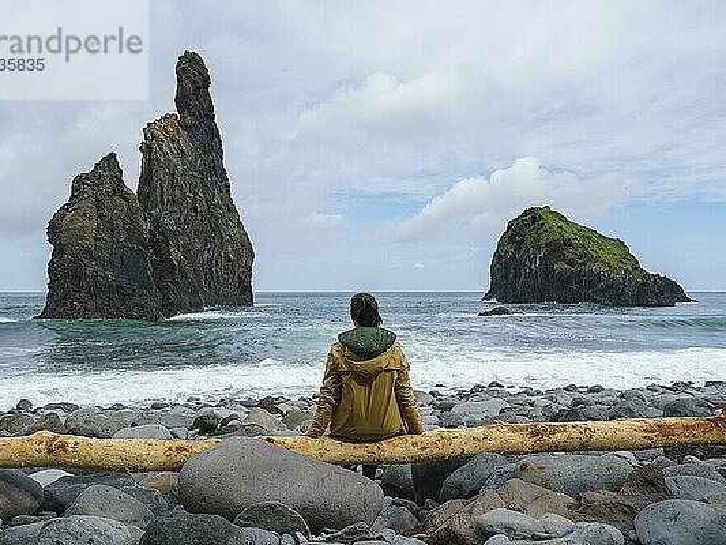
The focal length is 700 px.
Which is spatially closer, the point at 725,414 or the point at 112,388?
the point at 725,414

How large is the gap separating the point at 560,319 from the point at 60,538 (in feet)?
139

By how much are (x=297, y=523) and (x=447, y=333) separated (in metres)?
26.7

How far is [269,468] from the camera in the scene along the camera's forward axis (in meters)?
4.80

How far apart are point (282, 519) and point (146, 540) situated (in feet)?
2.86

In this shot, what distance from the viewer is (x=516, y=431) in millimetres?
5805

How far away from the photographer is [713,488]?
499 centimetres

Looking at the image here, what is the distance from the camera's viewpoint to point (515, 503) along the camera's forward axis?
463 centimetres

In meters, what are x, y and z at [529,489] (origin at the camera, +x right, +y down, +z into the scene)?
(1.14, 1.49, 4.81)

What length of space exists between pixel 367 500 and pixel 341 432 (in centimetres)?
78

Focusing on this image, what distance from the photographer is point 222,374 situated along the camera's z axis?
1694cm

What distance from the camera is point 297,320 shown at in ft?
145

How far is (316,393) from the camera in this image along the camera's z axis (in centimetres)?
1446

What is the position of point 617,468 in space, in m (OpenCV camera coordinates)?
(1.87, 1.44, 5.15)

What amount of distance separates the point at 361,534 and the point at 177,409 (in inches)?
306

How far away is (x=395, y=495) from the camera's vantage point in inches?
230

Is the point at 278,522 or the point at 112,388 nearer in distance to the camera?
the point at 278,522

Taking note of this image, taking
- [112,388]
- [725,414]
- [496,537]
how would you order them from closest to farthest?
[496,537] → [725,414] → [112,388]

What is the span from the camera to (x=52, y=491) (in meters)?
5.24

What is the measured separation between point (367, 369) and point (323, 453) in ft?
2.61

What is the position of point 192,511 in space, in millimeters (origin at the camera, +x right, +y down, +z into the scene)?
(-1150, 1615, 4690)

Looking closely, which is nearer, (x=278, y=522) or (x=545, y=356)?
(x=278, y=522)

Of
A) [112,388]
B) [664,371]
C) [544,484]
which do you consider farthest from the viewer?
[664,371]
